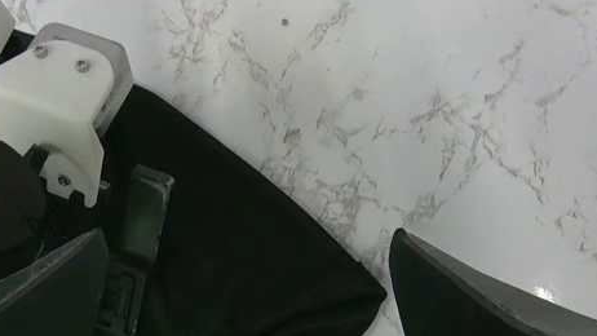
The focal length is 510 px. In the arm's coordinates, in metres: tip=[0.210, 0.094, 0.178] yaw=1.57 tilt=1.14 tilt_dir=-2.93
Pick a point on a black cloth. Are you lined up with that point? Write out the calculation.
Black cloth: at (259, 303)
Going straight down, the gripper lands at: (368, 268)
Error right in the picture ≈ -0.068 m
Error up in the picture ≈ -0.020 m
Picture right, in the arm's axes = (cos(yaw), sin(yaw)) = (cos(1.57), sin(1.57)) = (0.001, 1.000)
Picture up, in the arm's axes = (-sin(yaw), cos(yaw)) = (-1.000, 0.001)
Move = error right × picture right + error up × picture up = -0.068 × (0.001, 1.000) + (-0.020) × (-1.000, 0.001) = (0.020, -0.068) m
Goal = tip + move = (0.210, 0.094) + (0.020, -0.068) = (0.230, 0.026) m
Length of the move = √(0.020² + (-0.068)²) = 0.071 m
Lined up (within 0.02 m)? 0.071 ≥ 0.02, so no
